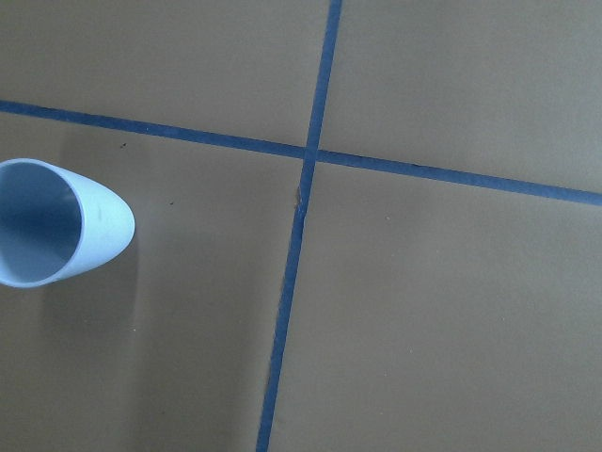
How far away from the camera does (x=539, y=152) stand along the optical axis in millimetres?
365

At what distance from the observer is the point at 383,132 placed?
0.37 m

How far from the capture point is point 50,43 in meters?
0.38

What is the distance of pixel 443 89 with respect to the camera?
367 millimetres

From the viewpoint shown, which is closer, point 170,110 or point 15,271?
point 15,271

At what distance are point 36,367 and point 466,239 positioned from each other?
381mm

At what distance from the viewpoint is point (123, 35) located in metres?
0.37

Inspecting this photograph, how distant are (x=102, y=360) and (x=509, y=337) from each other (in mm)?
343

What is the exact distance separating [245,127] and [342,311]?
0.577 feet

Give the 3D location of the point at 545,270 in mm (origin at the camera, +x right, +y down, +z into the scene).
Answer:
(203, 39, 364)

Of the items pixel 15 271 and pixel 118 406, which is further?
pixel 118 406

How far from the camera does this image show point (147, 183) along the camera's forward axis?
0.37 m

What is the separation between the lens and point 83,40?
14.74 inches

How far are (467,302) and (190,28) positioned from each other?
0.33 m

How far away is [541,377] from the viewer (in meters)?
0.36

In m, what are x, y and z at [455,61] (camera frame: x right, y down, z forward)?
(0.130, -0.138, 0.367)

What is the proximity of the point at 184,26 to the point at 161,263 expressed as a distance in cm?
20.3

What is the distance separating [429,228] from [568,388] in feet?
0.58

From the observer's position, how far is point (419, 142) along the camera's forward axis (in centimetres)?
36.7

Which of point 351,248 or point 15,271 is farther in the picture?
point 351,248

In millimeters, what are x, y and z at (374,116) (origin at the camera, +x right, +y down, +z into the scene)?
(61, -92, 368)
